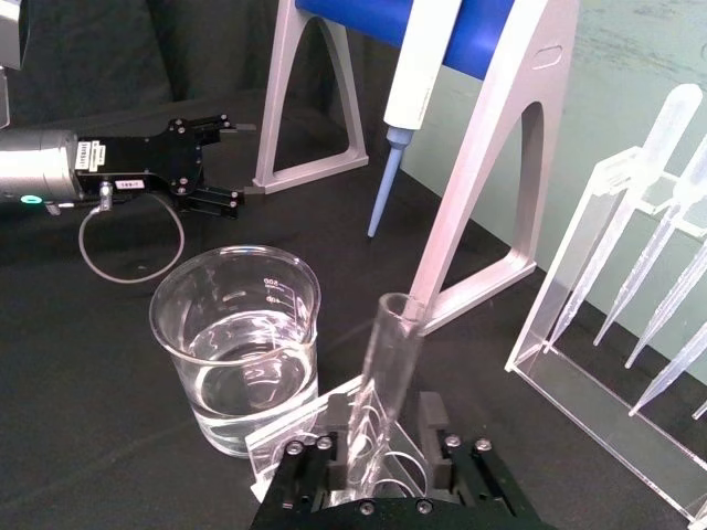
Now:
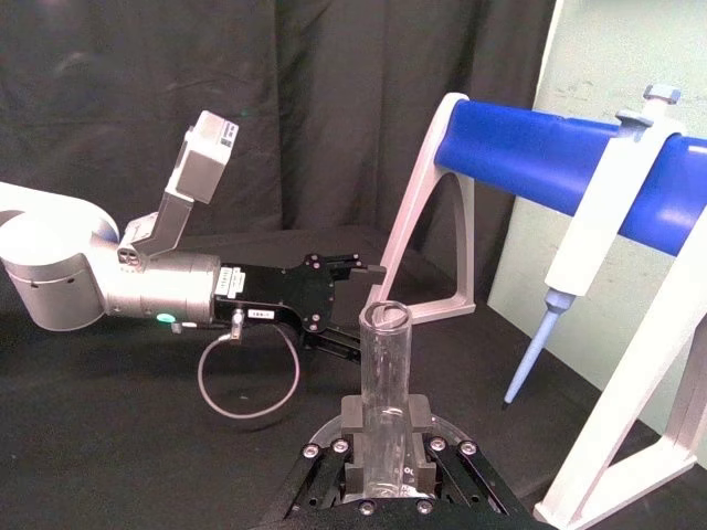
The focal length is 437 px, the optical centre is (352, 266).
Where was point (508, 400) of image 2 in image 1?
[371, 234]
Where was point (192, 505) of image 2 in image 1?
[99, 358]
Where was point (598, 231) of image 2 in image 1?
[423, 62]
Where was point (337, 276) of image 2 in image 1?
[206, 139]
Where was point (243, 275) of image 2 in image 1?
[103, 147]
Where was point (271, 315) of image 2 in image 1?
[140, 184]
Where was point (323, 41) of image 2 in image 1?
out of view
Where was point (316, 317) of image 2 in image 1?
[184, 180]
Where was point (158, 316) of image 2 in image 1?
[22, 198]
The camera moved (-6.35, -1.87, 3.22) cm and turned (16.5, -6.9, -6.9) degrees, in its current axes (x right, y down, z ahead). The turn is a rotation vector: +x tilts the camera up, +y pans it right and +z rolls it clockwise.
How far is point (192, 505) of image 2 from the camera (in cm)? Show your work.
Same point in image 1: (99, 358)
Lens distortion: small
Corrected for the turn = (99, 358) rotated by (-16.5, 6.9, 6.9) degrees = (128, 460)
Disparity in x = 128 - 192 = -64 px
Pixels from centre = 128 - 352 = -224 px
Depth = (focal length × move right - pixels from centre × move ahead) / disparity = (437 × (-6.35) - (-224) × 3.22) / (-64) = (-2774.95 - (-721.28)) / (-64) = -2053.67 / (-64) = 32.1 cm
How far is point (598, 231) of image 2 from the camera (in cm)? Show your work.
Same point in image 1: (423, 62)
Lens distortion: small
Corrected for the turn = (423, 62) rotated by (-16.5, 6.9, 6.9) degrees = (486, 209)
Disparity in x = 486 - 598 = -112 px
Pixels from centre = 486 - 352 = 134 px
Depth = (focal length × move right - pixels from centre × move ahead) / disparity = (437 × (-6.35) - 134 × 3.22) / (-112) = (-2774.95 - 431.48) / (-112) = -3206.43 / (-112) = 28.6 cm
